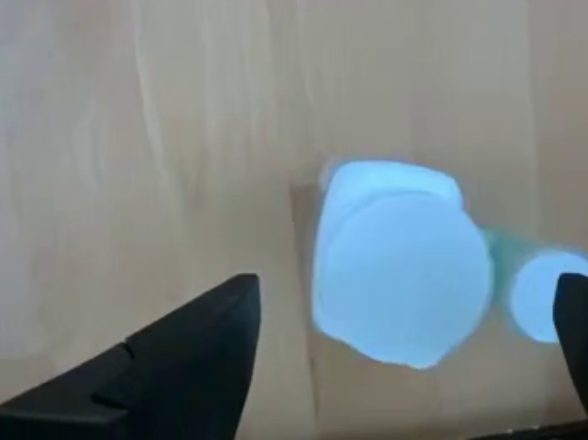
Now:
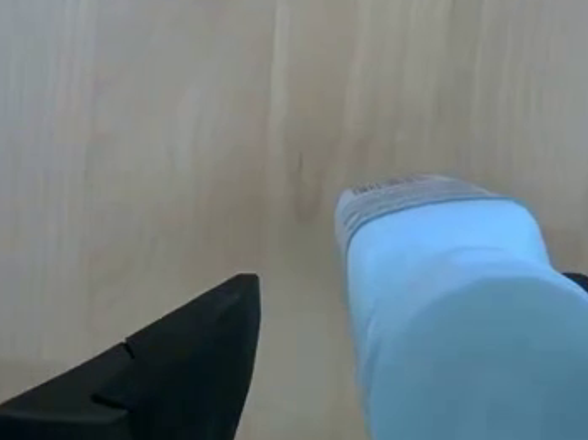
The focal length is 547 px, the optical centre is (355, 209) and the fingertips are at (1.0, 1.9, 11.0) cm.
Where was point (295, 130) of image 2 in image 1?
[171, 142]
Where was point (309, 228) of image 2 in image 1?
[204, 216]
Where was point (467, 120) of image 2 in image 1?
[305, 111]
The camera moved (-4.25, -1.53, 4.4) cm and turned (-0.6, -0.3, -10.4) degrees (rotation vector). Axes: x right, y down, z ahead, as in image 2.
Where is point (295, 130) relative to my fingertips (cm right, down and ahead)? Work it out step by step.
Match in image 1: (171, 142)
Lens distortion: small
Without the rotation = (171, 142) rotated by (0.6, 0.3, 10.4) degrees = (189, 104)
Disparity in x = 189 - 295 = -106 px
Pixels from centre = 189 - 355 = -166 px
Depth = (focal length * move right - pixels from centre * move ahead) / disparity = (547 * (-4.25) - (-166) * 4.4) / (-106) = (-2324.75 - (-730.4)) / (-106) = -1594.35 / (-106) = 15.0 cm
Right of the camera = (x - centre x) * depth / focal length = (295 - 355) * 15.0 / 547 = -1.6 cm
Down from the camera = (y - centre y) * depth / focal length = (130 - 209) * 15.0 / 547 = -2.2 cm
From the fingertips = (right, down, depth) - fingertips = (-1.6, -2.2, 15.0) - (1.0, 1.9, 11.0) = (-2.6, -4.1, 4.0) cm
Between the fingers? no
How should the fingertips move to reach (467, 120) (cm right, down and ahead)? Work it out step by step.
Match in image 1: (305, 111)
Lens distortion: small
Without the rotation = (305, 111) rotated by (0.6, 0.3, 10.4) degrees = (327, 98)
Disparity in x = 327 - 467 = -140 px
Pixels from centre = 327 - 355 = -28 px
Depth = (focal length * move right - pixels from centre * move ahead) / disparity = (547 * (-4.25) - (-28) * 4.4) / (-140) = (-2324.75 - (-123.2)) / (-140) = -2201.55 / (-140) = 15.7 cm
Right of the camera = (x - centre x) * depth / focal length = (467 - 355) * 15.7 / 547 = 3.2 cm
Down from the camera = (y - centre y) * depth / focal length = (120 - 209) * 15.7 / 547 = -2.6 cm
From the fingertips = (right, down, depth) - fingertips = (3.2, -2.6, 15.7) - (1.0, 1.9, 11.0) = (2.2, -4.5, 4.7) cm
Between the fingers? no
